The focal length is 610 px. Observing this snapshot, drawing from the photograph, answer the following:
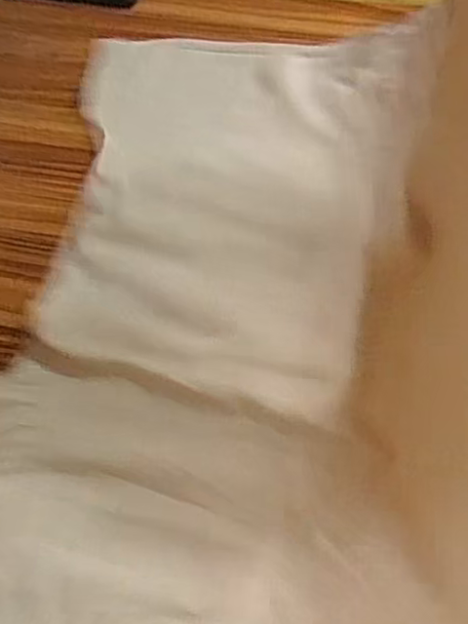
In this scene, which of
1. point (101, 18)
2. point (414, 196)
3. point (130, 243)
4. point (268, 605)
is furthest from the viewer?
point (101, 18)

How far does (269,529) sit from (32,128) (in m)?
0.473

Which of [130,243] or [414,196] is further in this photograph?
[130,243]

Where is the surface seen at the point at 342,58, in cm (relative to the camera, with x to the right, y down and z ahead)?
(11.2, -25.2, 60.8)

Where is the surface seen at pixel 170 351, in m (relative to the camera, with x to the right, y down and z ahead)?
(-0.053, 0.036, 0.571)

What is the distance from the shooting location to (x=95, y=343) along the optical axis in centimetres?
57.8

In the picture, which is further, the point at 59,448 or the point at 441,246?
the point at 59,448

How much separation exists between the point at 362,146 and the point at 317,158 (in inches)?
1.83

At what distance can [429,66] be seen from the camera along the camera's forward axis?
50.8cm

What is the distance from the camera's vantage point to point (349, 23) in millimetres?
661

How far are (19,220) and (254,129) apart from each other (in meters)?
0.249

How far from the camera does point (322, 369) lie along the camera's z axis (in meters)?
0.536

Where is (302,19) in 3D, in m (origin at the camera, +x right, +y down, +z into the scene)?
(0.080, -0.318, 0.677)

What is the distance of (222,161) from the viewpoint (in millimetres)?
630

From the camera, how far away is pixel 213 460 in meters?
0.533

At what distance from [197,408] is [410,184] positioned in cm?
27.3

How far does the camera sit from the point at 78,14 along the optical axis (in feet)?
2.352

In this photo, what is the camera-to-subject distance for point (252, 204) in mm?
607

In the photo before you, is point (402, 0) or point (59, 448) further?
point (402, 0)

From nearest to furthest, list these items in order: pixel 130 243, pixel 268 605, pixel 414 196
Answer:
pixel 268 605 → pixel 414 196 → pixel 130 243

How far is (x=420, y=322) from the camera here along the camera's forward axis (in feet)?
1.637

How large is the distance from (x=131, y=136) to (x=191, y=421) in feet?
0.977

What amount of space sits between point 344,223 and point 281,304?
9.7 cm
